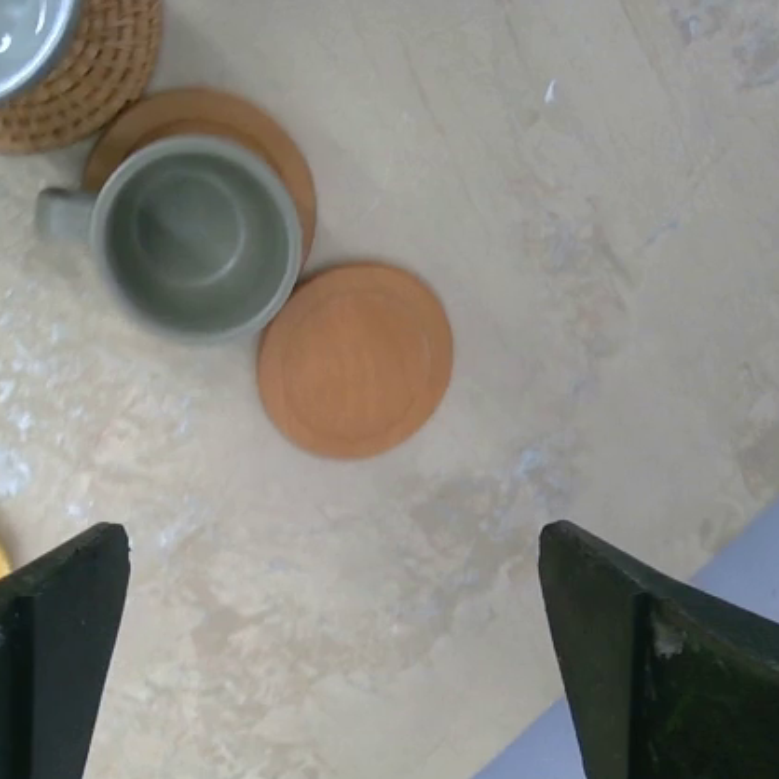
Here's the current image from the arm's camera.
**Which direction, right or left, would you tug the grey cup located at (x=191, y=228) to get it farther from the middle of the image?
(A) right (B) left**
(B) left

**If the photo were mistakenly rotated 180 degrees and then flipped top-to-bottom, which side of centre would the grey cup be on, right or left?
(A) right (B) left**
(A) right

